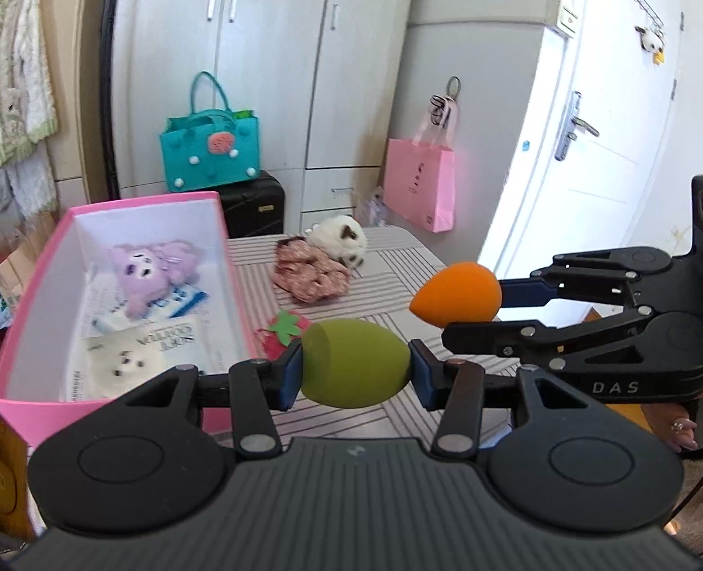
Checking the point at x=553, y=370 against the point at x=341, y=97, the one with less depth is the point at x=553, y=370.
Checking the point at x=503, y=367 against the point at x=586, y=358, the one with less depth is the point at x=586, y=358.
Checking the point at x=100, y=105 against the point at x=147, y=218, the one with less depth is the point at x=147, y=218.
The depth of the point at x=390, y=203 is 120.9 centimetres.
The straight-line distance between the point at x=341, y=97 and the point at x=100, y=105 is 84.4 centimetres.
